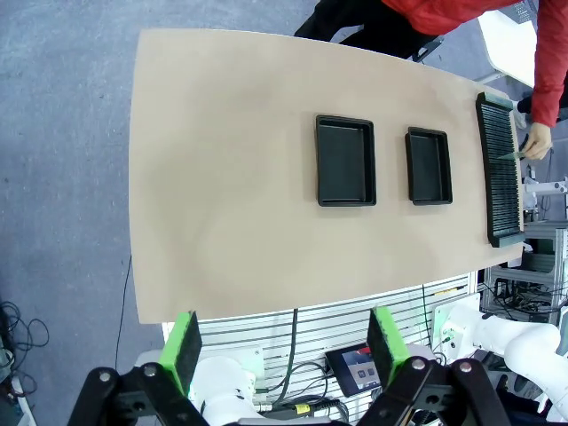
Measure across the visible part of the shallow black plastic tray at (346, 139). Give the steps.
Physical size ≈ 18.8 cm
Edges: (345, 118), (346, 205)
Size in the image = √((346 - 345)² + (205 - 118)²) = 87 px
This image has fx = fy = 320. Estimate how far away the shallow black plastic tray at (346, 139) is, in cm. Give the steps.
Distance from the camera = focal length × physical size / size in the image = 320 × 18.8 / 87 = 69.1 cm
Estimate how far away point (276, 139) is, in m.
0.633
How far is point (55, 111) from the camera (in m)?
1.181
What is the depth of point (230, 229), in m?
0.605
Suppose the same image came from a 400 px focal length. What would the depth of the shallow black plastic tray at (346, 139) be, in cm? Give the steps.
Distance from the camera = focal length × physical size / size in the image = 400 × 18.8 / 87 = 86.4 cm
